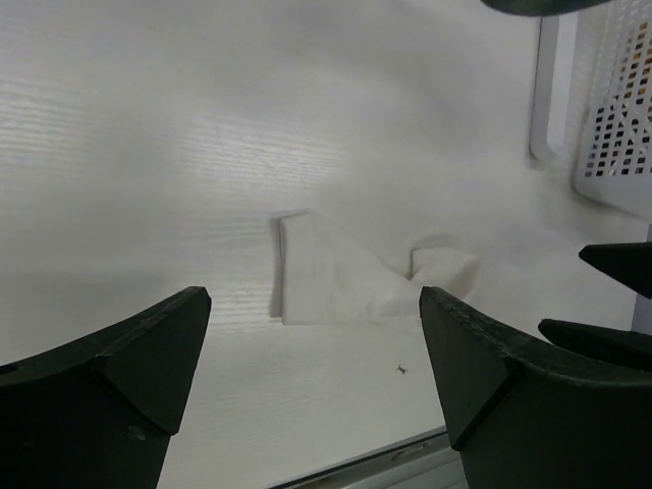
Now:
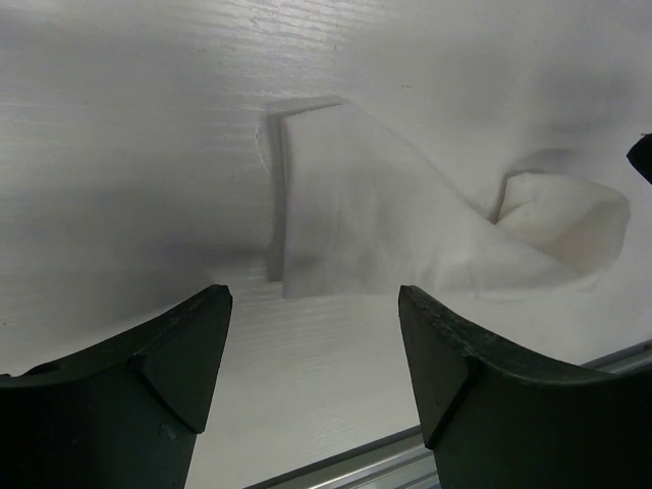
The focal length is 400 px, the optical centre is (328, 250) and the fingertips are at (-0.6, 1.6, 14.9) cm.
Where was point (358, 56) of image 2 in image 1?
[317, 189]
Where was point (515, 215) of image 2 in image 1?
[420, 272]
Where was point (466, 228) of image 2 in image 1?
[389, 281]
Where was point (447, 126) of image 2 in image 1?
[371, 223]
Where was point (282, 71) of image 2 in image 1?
[278, 197]
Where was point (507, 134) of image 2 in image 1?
[407, 226]
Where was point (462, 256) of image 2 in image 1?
[388, 296]
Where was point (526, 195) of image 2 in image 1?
[425, 260]
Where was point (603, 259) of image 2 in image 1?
[475, 294]
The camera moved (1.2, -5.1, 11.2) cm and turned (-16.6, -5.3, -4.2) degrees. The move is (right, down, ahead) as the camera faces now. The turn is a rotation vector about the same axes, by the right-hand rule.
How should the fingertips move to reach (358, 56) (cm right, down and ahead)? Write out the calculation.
Same point in image 1: (317, 189)
Lens distortion: small
Without the rotation = (317, 189) rotated by (16.6, 5.3, 4.2) degrees = (364, 62)
Parallax in x = 364 - 358 = 6 px, too small to triangulate
Depth by eye ≈ 14.2 cm
Right of the camera = (x - centre x) · depth / focal length = (358 - 328) · 14.2 / 400 = 1.1 cm
Down from the camera = (y - centre y) · depth / focal length = (56 - 250) · 14.2 / 400 = -6.9 cm
From the fingertips = (right, down, depth) - fingertips = (1.1, -6.9, 14.2) - (-0.6, 1.6, 14.9) = (1.7, -8.5, -0.7) cm
Between the fingers? no
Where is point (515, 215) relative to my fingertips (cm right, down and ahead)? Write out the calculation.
Same point in image 1: (420, 272)
Lens distortion: small
Without the rotation = (420, 272) rotated by (16.6, 5.3, 4.2) degrees = (465, 162)
Parallax in y = 162 - 215 = -53 px
Pixels from centre = 162 - 250 = -88 px
Depth = (focal length · move down - pixels from centre · move ahead) / parallax = (400 · (-5.1) - (-88) · 11.2) / (-53) = (-2040 - (-985.6)) / (-53) = -1054.4 / (-53) = 19.9 cm
Right of the camera = (x - centre x) · depth / focal length = (515 - 328) · 19.9 / 400 = 9.3 cm
Down from the camera = (y - centre y) · depth / focal length = (215 - 250) · 19.9 / 400 = -1.7 cm
From the fingertips = (right, down, depth) - fingertips = (9.3, -1.7, 19.9) - (-0.6, 1.6, 14.9) = (9.9, -3.3, 5.0) cm
Between the fingers? no
